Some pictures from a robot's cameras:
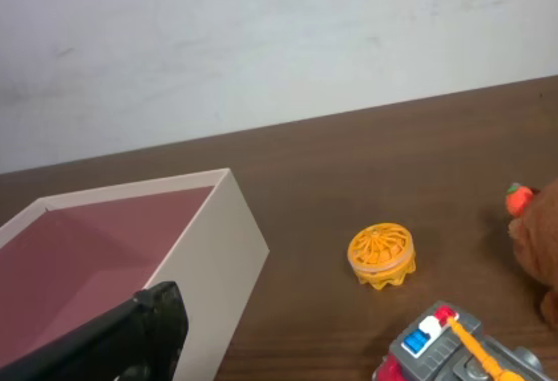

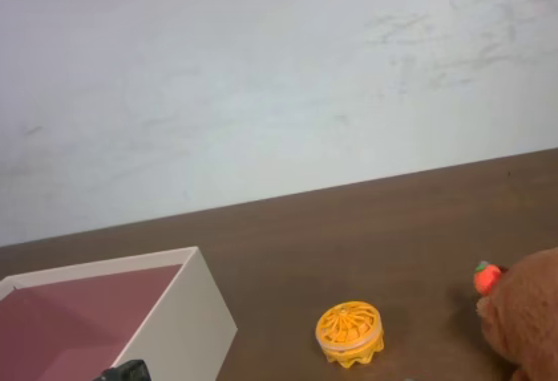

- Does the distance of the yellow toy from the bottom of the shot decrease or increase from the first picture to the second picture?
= decrease
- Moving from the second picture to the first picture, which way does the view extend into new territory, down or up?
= down
